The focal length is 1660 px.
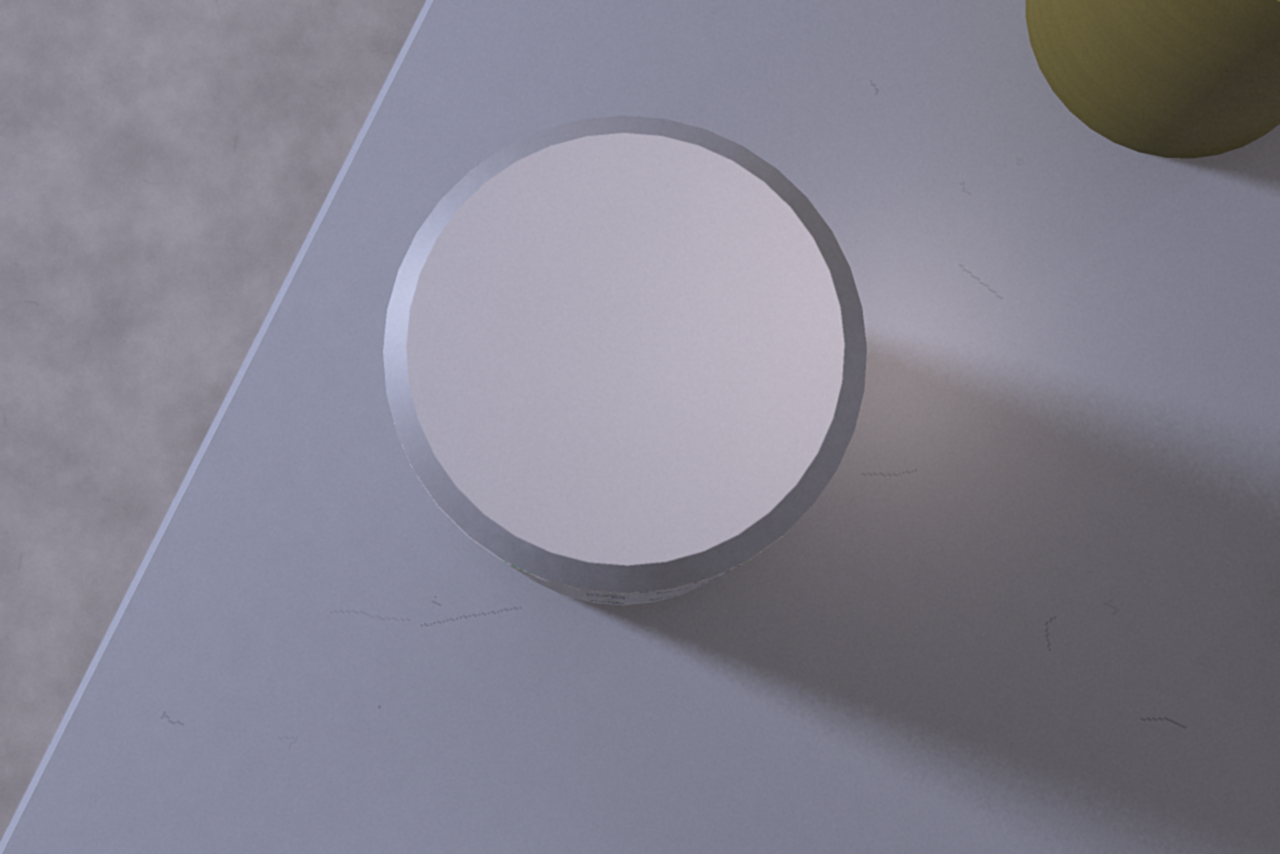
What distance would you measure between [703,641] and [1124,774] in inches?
3.67

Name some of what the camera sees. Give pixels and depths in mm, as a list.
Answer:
- can (625, 357): 250 mm

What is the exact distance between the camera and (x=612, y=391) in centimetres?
25.0

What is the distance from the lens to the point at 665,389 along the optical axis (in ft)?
0.820

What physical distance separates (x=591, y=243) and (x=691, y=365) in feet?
0.079

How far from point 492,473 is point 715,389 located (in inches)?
1.40

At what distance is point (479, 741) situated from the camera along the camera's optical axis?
0.351 metres

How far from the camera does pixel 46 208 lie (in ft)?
4.130

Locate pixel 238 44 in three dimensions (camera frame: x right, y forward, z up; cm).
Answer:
(-30.8, 127.7, 29.3)

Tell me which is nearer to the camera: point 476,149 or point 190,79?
point 476,149

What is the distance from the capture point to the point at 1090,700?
1.162ft

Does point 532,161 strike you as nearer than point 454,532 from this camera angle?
Yes

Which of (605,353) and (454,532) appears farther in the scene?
(454,532)

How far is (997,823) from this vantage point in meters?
0.351

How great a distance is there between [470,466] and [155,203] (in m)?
1.083

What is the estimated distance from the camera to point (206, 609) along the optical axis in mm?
354

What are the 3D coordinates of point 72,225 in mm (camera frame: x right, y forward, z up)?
(-429, 1258, 152)

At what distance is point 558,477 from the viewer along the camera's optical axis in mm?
248
